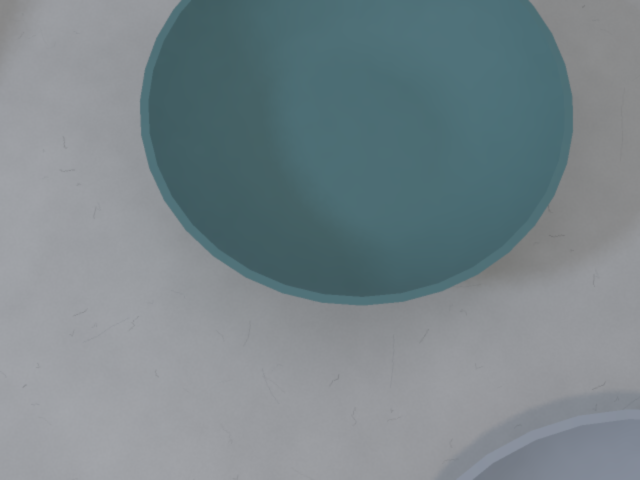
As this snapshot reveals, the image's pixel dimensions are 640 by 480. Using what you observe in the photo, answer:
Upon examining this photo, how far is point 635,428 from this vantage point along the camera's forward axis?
0.31 metres

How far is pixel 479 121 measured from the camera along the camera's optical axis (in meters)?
0.38

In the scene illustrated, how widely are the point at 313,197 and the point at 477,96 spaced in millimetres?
74

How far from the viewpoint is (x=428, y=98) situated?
0.39m

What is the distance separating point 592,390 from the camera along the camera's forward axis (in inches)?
13.87

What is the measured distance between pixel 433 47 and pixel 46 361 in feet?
0.62

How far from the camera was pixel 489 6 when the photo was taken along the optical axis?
1.242ft

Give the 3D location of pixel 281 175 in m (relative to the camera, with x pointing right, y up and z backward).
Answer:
(-0.014, 0.024, -0.378)

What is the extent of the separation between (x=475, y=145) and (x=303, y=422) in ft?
0.40

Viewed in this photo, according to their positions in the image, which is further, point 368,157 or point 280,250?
point 368,157

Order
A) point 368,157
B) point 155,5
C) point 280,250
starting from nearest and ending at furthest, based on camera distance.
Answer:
point 280,250
point 368,157
point 155,5

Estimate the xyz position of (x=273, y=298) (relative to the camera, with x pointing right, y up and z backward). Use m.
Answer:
(-0.017, -0.021, -0.365)

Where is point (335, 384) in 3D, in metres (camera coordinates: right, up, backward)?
(0.005, -0.051, -0.353)

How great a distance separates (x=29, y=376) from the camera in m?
0.35

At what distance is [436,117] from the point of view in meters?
0.39

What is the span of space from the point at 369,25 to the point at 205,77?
0.228ft

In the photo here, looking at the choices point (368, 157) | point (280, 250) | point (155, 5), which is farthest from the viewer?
point (155, 5)

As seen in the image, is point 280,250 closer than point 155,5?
Yes

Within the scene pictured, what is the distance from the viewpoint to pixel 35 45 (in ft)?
1.32

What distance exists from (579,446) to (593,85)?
0.15 metres

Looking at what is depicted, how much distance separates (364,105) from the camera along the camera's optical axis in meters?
0.39

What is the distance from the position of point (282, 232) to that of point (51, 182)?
9.2cm
